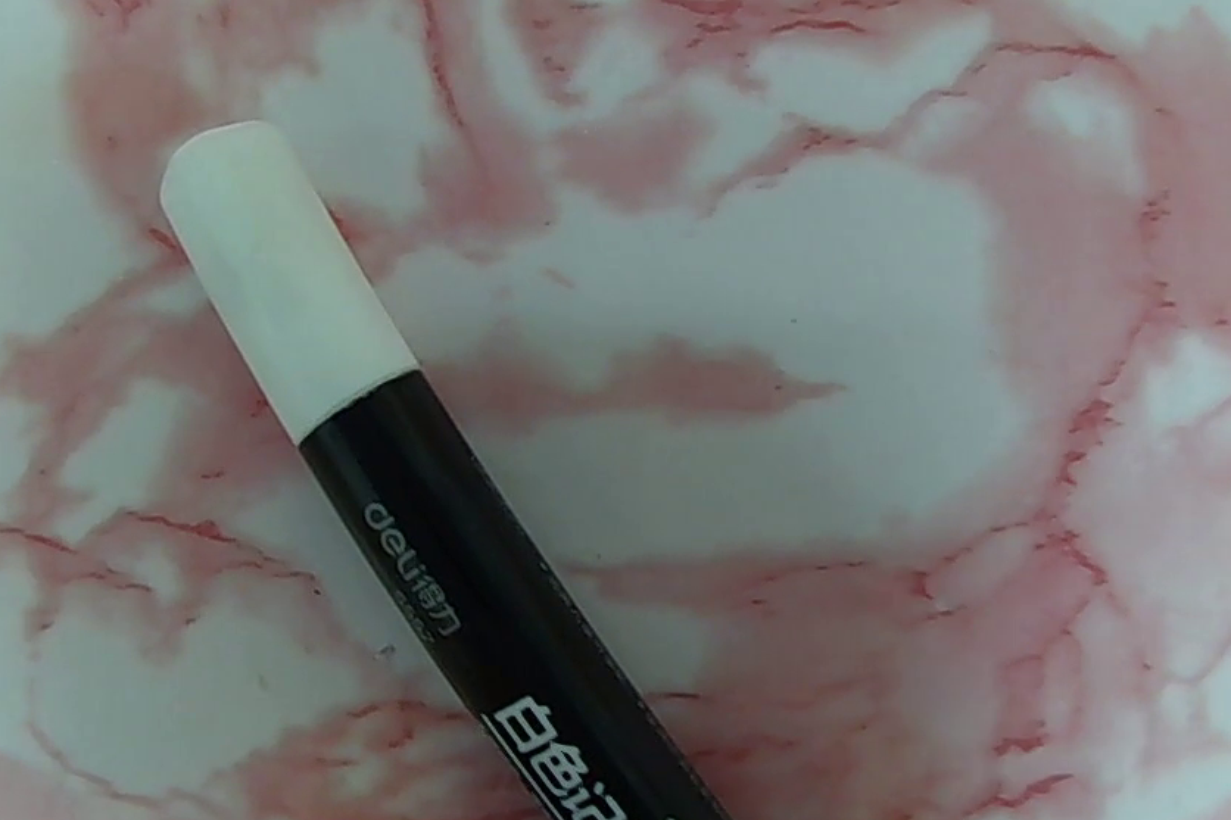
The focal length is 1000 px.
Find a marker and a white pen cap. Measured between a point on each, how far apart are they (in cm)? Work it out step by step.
Marker: pixel (346, 390), depth: about 9.1 cm
White pen cap: pixel (314, 333), depth: about 9.1 cm
Gap in the image plane: about 0.7 cm
Depth gap = 9.1 - 9.1 = 0.0 cm
Total distance = sqrt(gap in the image plane^2 + depth gap^2) = sqrt(0.7^2 + 0.0^2) = 0.7 cm
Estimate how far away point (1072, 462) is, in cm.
11.0
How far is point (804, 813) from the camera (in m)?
0.10
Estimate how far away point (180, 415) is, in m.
0.10
